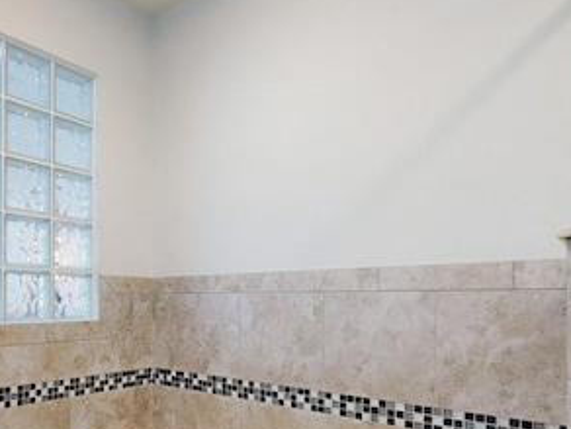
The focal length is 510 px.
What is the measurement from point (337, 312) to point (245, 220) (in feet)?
1.69

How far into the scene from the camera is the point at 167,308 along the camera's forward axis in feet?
7.04

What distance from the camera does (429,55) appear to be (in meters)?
1.79

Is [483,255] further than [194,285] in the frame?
No

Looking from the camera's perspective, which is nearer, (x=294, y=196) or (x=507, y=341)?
(x=507, y=341)

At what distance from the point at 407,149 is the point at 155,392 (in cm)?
137

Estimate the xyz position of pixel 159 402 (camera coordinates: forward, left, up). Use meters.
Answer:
(2.09, 0.55, -0.83)

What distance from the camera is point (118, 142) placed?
7.16ft

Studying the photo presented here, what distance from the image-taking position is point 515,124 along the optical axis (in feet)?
5.37

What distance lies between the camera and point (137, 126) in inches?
89.8

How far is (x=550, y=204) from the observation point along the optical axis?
61.6 inches

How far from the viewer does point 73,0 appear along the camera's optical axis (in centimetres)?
204

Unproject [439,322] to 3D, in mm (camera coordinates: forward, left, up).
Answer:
(1627, -424, -330)

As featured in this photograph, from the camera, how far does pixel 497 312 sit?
1.56m

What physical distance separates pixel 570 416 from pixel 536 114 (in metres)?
0.95

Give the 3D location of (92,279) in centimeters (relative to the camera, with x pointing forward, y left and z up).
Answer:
(199, 80, -26)

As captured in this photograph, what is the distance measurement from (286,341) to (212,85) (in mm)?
1095

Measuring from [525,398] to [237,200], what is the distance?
3.72 feet

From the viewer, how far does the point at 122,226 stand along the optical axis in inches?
84.0

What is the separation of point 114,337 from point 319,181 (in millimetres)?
1013

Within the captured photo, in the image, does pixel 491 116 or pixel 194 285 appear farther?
pixel 194 285
